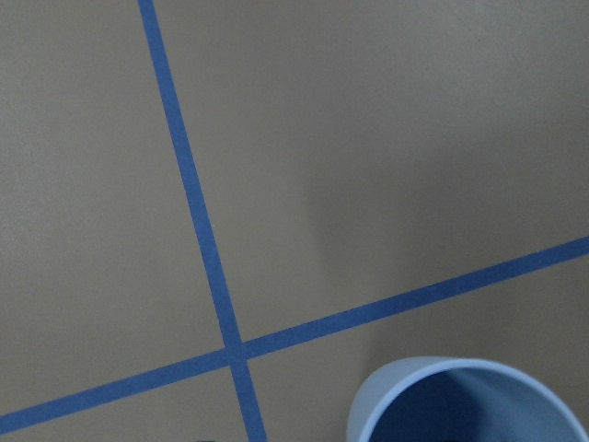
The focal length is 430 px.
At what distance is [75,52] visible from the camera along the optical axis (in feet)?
0.950

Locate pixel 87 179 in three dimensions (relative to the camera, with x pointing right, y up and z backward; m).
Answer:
(-0.131, 0.028, -0.271)

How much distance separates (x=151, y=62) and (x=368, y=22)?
148 millimetres

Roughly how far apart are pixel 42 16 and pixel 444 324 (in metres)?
0.335

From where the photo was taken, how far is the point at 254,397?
0.793 ft

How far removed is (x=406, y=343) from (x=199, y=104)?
0.196 meters

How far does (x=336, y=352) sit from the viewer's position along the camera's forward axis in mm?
246

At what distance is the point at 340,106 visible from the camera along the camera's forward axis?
0.277m

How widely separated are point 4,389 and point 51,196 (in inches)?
4.57

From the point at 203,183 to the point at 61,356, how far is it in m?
0.131

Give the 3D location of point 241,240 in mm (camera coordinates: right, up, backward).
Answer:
(-32, -10, -260)

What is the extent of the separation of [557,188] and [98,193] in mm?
285

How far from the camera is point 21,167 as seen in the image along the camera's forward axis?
0.897ft

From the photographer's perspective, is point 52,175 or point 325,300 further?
point 52,175

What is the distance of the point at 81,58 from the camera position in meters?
0.288

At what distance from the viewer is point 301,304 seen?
252mm

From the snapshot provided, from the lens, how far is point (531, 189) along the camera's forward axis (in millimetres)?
263

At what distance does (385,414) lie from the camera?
23.7 centimetres

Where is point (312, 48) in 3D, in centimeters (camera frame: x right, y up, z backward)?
(1.2, 11.7, -28.6)

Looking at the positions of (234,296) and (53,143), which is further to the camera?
(53,143)

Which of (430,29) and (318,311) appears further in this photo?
(430,29)
